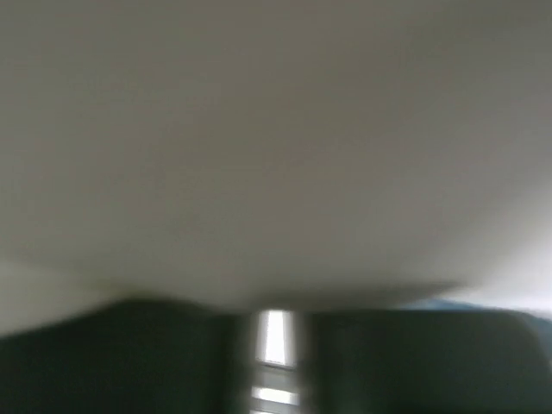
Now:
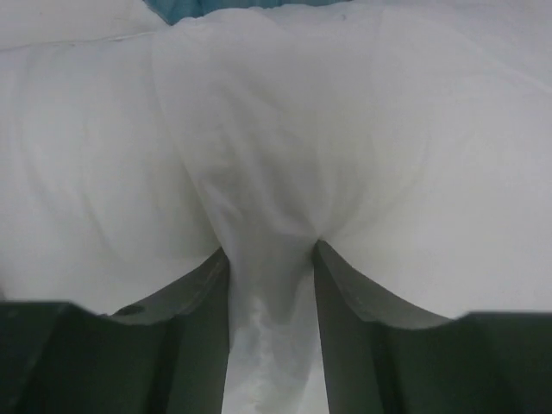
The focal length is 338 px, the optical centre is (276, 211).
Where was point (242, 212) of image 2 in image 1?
out of view
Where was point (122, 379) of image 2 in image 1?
on the gripper
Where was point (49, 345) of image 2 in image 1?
on the gripper
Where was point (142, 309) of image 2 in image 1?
on the gripper
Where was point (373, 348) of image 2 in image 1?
on the gripper
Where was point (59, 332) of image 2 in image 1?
on the gripper
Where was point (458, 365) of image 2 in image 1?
on the gripper
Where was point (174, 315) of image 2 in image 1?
on the gripper
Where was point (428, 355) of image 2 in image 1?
on the gripper
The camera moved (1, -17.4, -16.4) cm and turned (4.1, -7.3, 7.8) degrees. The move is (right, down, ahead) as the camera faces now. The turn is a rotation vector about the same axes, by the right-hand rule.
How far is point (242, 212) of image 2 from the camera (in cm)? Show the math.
In image 1: out of view, so can't triangulate
Estimated depth ~ 15.5 cm
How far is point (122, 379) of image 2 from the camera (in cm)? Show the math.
In image 1: it moves with the camera, so can't triangulate
Estimated depth ~ 4.8 cm
